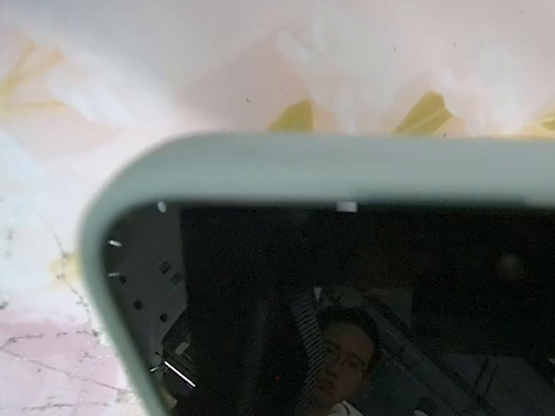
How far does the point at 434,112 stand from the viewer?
16.0 cm

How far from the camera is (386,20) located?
150mm

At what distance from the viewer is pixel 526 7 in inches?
5.89

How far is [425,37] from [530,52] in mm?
39

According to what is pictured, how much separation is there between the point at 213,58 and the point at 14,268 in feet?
0.26

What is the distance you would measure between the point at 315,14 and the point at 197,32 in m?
0.03

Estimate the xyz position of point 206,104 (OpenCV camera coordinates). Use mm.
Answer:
(-18, -27, 155)

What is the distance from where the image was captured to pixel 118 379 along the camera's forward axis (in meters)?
0.18

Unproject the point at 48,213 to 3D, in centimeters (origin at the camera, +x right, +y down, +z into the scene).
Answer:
(-5.9, 0.2, 16.3)

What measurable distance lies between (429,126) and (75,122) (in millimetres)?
101

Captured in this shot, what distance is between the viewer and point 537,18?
0.15m

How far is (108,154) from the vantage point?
15.9 cm

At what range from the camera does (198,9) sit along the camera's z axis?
0.15 metres

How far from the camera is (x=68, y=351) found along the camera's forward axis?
0.18m

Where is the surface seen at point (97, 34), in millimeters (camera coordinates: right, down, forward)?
(-42, -40, 148)

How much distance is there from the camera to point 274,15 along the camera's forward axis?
148 millimetres
